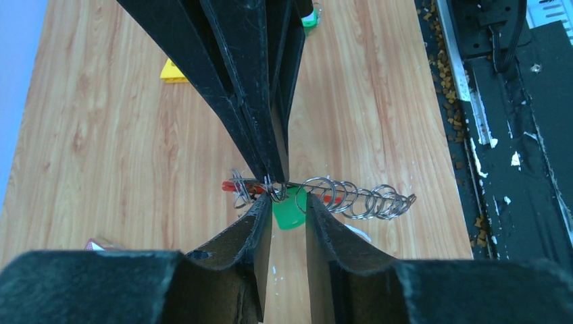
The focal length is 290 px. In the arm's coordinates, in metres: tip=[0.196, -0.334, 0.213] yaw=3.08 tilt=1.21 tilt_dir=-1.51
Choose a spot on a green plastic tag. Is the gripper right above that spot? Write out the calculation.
Green plastic tag: at (290, 214)
Going straight down, the gripper lands at: (294, 201)
Error right in the picture ~ -0.005 m
Error up in the picture ~ -0.005 m
Picture right, in the arm's axes = (cos(yaw), sin(yaw)) = (cos(3.08), sin(3.08)) = (-0.998, 0.062)
Picture up, in the arm's axes = (-sin(yaw), cos(yaw)) = (-0.062, -0.998)
Move = error right * picture right + error up * picture up = -0.005 * (-0.998, 0.062) + (-0.005) * (-0.062, -0.998) = (0.005, 0.005) m
Target = tip + move = (0.196, -0.334) + (0.005, 0.005) = (0.201, -0.329) m
Length of the move = sqrt(0.005**2 + 0.005**2) = 0.007 m
Lined up (within 0.02 m)? 0.007 < 0.02, so yes
